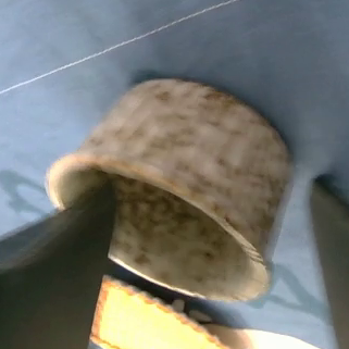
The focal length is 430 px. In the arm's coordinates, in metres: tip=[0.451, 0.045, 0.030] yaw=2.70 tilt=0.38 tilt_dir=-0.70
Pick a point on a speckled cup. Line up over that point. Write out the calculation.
Speckled cup: pixel (175, 180)
Where the gripper would land: (222, 169)
Offset right in the picture ≈ 0.001 m
Offset up in the picture ≈ 0.038 m (as if seen from straight overhead; perspective puts the point's pixel below the landing spot)
Picture right, in the arm's axes = (cos(yaw), sin(yaw)) = (cos(2.70), sin(2.70)) = (-0.904, 0.427)
Picture up, in the arm's axes = (-sin(yaw), cos(yaw)) = (-0.427, -0.904)
Move = offset right · picture right + offset up · picture up = 0.001 · (-0.904, 0.427) + 0.038 · (-0.427, -0.904) = (-0.017, -0.034) m
Goal = tip + move = (0.451, 0.045) + (-0.017, -0.034) = (0.434, 0.011) m
Distance to move = √((-0.017)² + (-0.034)²) = 0.038 m
Already lined up (within 0.02 m)? 0.038 ≥ 0.02, so no
